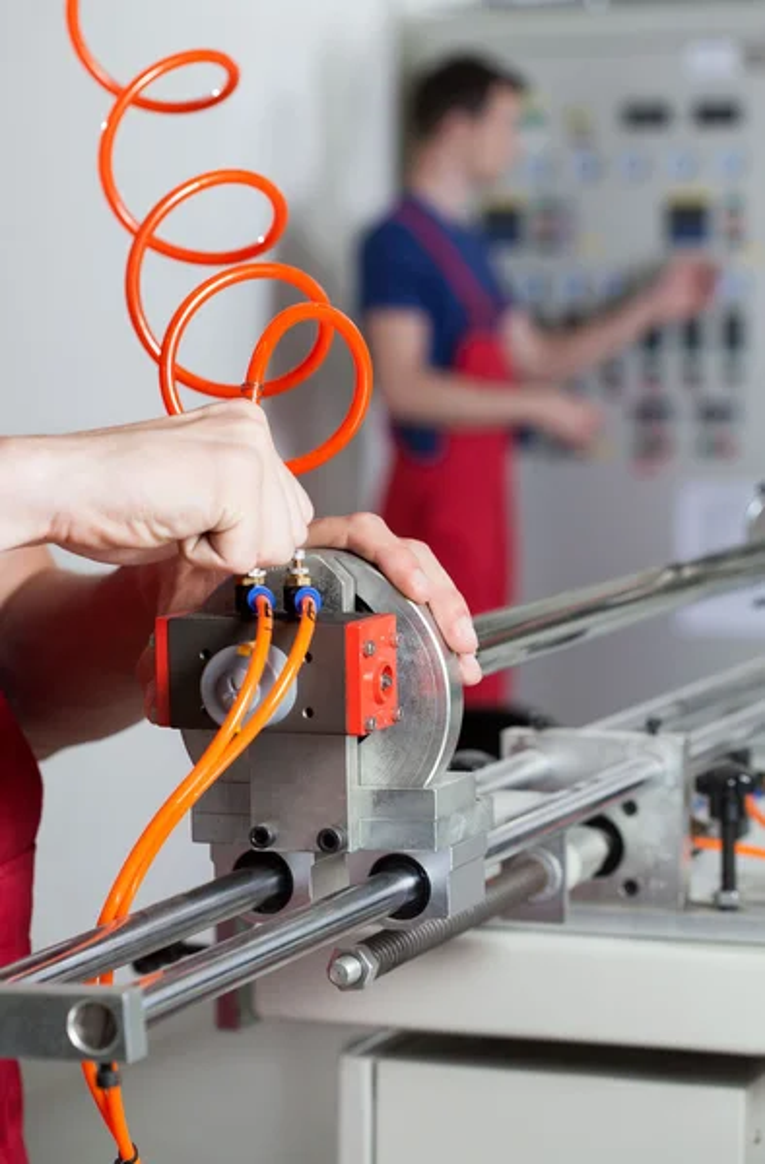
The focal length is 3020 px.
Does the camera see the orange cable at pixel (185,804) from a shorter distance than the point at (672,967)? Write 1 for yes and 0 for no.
1

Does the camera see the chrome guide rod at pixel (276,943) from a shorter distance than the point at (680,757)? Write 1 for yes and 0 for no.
1

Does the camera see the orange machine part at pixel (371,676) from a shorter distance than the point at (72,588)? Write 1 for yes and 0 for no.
1

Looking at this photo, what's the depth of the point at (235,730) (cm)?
I'd say 181.9 cm.

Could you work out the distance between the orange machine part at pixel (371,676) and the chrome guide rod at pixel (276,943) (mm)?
Looks like 193 mm.

